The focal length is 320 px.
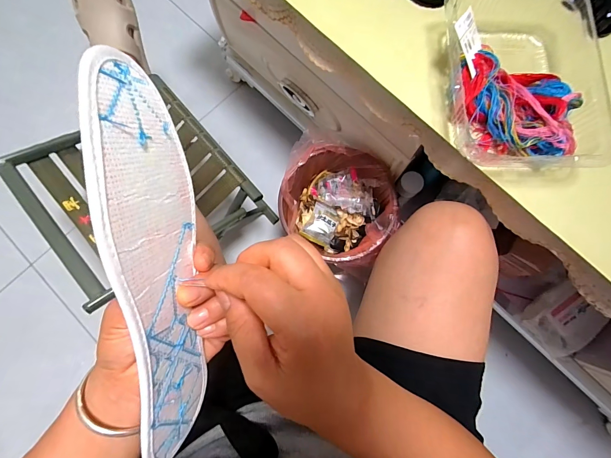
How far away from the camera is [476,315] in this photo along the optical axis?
1.163 ft

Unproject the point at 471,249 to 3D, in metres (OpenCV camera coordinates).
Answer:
(0.190, 0.023, 0.350)

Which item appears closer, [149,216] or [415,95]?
[149,216]

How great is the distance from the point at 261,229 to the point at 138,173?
2.321 ft

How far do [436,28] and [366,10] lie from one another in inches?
3.82

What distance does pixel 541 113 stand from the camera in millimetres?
336

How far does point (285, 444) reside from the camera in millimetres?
325

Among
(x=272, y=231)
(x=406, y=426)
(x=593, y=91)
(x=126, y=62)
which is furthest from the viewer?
(x=272, y=231)

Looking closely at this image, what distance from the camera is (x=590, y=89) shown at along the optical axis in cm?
33.1

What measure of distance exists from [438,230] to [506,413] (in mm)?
867

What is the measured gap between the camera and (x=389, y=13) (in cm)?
41.5

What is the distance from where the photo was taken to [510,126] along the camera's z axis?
34.1cm

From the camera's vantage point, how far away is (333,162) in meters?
0.657

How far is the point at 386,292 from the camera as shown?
1.306 feet

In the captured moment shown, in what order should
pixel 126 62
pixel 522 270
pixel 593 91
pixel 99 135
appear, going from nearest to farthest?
1. pixel 99 135
2. pixel 126 62
3. pixel 593 91
4. pixel 522 270

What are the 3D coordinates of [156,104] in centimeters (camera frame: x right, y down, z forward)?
(-8.7, -7.3, 19.0)

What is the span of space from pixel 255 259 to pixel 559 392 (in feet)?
3.113

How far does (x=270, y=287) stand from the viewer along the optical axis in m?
0.172

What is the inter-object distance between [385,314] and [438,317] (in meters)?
0.064

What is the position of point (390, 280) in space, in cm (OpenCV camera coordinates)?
(10.8, 6.4, 39.6)

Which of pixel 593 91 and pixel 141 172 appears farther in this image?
pixel 593 91

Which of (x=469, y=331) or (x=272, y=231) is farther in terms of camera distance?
(x=272, y=231)

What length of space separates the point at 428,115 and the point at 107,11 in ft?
2.117
